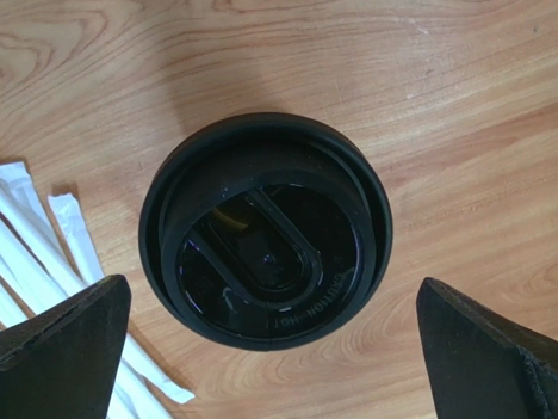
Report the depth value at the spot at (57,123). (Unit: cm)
The camera is 25.0 cm from the spot at (57,123).
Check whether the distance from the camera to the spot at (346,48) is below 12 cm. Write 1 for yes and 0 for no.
0
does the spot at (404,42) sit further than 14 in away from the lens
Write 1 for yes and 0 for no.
0
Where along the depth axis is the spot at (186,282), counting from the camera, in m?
I'd estimate 0.170 m.
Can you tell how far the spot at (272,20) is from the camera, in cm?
Close to 23.9 cm.
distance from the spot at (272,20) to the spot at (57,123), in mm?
Just about 114 mm.
